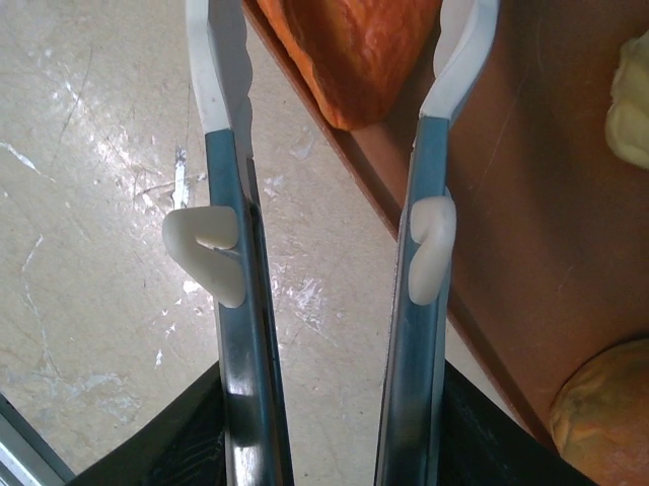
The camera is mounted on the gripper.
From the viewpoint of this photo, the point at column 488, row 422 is 0.06 m away.
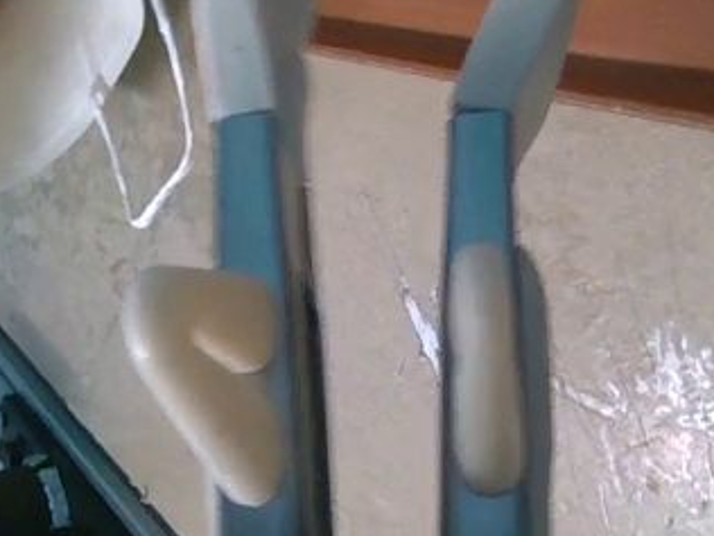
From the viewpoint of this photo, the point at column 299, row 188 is 0.09 m away.
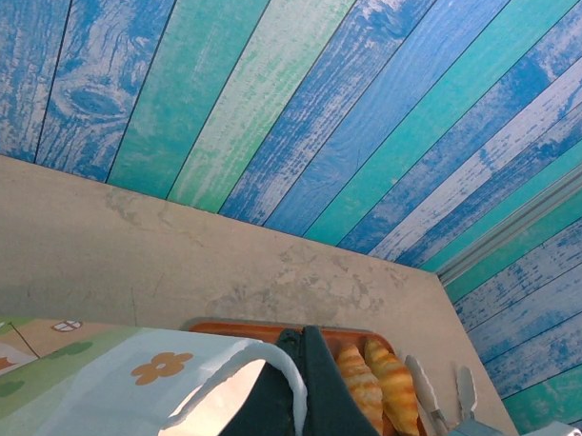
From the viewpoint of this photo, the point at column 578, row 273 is 0.75 m away.
